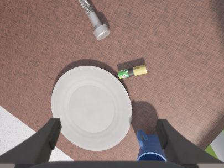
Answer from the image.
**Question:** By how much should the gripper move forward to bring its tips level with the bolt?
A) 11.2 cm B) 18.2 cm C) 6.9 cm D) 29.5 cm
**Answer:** D)

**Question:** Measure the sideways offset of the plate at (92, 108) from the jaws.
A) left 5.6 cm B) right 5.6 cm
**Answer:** A)

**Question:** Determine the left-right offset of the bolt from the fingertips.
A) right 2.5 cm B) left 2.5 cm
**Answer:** B)

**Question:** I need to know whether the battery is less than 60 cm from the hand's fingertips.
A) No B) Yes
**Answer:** B)

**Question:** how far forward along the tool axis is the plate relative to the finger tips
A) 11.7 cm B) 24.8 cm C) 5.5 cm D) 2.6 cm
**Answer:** B)

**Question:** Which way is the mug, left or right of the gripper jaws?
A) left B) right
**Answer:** B)

